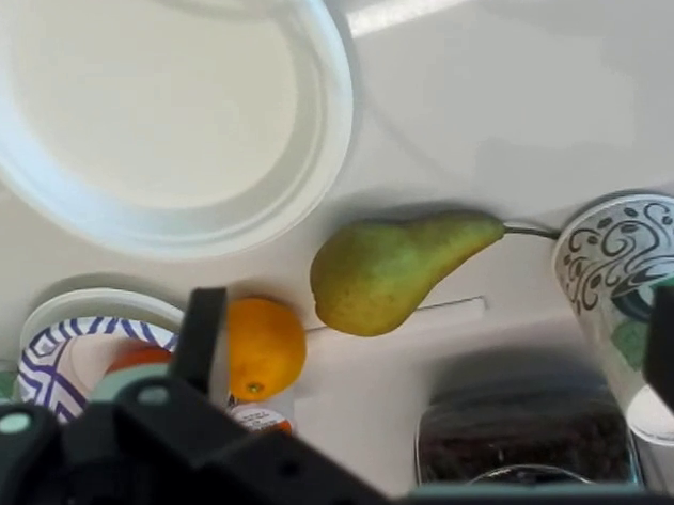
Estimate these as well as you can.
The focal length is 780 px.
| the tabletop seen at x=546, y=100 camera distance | 416 mm |
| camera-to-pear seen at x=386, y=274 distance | 438 mm |
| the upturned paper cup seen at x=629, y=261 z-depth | 420 mm |
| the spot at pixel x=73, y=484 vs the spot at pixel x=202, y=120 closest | the spot at pixel x=73, y=484 |
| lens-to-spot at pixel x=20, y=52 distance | 415 mm |
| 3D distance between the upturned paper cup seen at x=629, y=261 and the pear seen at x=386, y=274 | 127 mm |
